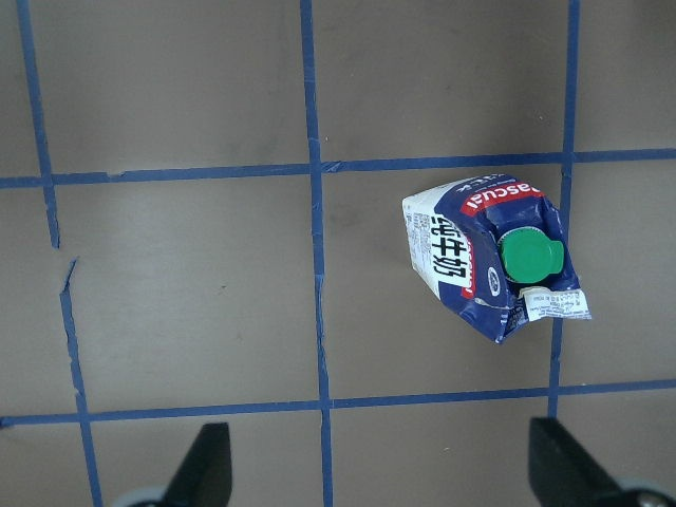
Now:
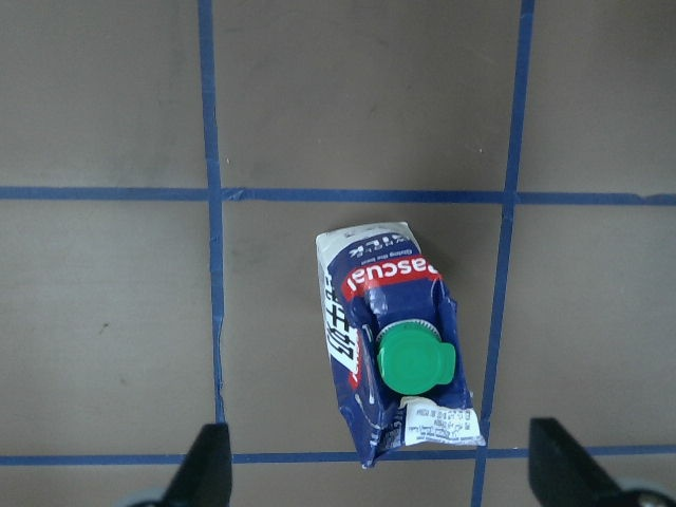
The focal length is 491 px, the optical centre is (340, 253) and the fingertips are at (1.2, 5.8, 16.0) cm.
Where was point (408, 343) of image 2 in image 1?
[526, 242]
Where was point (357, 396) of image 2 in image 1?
[477, 299]
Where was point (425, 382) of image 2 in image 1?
[541, 272]
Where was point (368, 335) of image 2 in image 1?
[492, 238]
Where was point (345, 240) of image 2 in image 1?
[444, 188]
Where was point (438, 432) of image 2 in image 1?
[555, 309]
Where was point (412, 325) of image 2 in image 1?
[526, 230]
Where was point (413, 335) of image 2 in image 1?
[529, 236]
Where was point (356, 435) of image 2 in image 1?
[482, 326]
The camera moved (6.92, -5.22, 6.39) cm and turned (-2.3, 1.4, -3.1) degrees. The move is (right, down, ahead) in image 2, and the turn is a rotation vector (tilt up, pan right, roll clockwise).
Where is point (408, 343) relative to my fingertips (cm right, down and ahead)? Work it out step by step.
In image 1: (526, 242)
Lens distortion: small
Corrected for the turn = (526, 242) rotated by (2.3, -1.4, 3.1) degrees = (513, 232)
Disparity in y = 232 - 343 = -111 px
Pixels from centre = 232 - 253 = -21 px
Depth = (focal length · move down - pixels from centre · move ahead) / disparity = (491 · (-5.22) - (-21) · 6.39) / (-111) = (-2563.02 - (-134.19)) / (-111) = -2428.83 / (-111) = 21.9 cm
Right of the camera = (x - centre x) · depth / focal length = (408 - 340) · 21.9 / 491 = 3.0 cm
Down from the camera = (y - centre y) · depth / focal length = (343 - 253) · 21.9 / 491 = 4.0 cm
Offset = (right, down, depth) - fingertips = (3.0, 4.0, 21.9) - (1.2, 5.8, 16.0) = (1.8, -1.8, 5.9) cm
If I closed now, would that point be between the fingertips? no
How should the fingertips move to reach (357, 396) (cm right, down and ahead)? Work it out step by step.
In image 1: (477, 299)
Lens distortion: small
Corrected for the turn = (477, 299) rotated by (2.3, -1.4, 3.1) degrees = (462, 286)
Disparity in y = 286 - 396 = -110 px
Pixels from centre = 286 - 253 = 33 px
Depth = (focal length · move down - pixels from centre · move ahead) / disparity = (491 · (-5.22) - 33 · 6.39) / (-110) = (-2563.02 - 210.87) / (-110) = -2773.89 / (-110) = 25.2 cm
Right of the camera = (x - centre x) · depth / focal length = (357 - 340) · 25.2 / 491 = 0.9 cm
Down from the camera = (y - centre y) · depth / focal length = (396 - 253) · 25.2 / 491 = 7.3 cm
Offset = (right, down, depth) - fingertips = (0.9, 7.3, 25.2) - (1.2, 5.8, 16.0) = (-0.3, 1.5, 9.2) cm
If I closed now, would that point be between the fingertips? no
